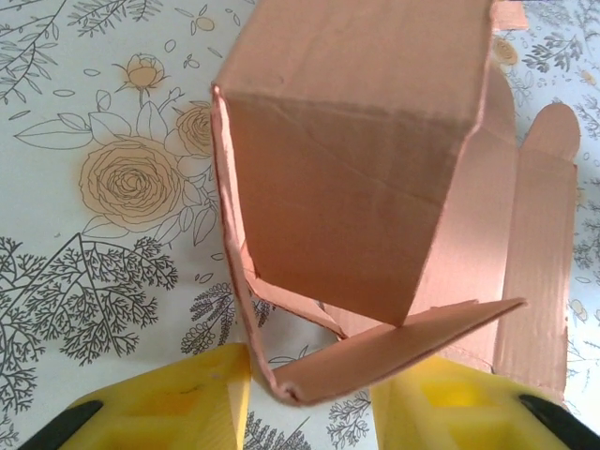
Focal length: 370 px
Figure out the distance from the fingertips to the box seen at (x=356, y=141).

6.3 cm.

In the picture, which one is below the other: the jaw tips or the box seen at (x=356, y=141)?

The jaw tips.

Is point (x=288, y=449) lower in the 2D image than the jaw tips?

Yes.

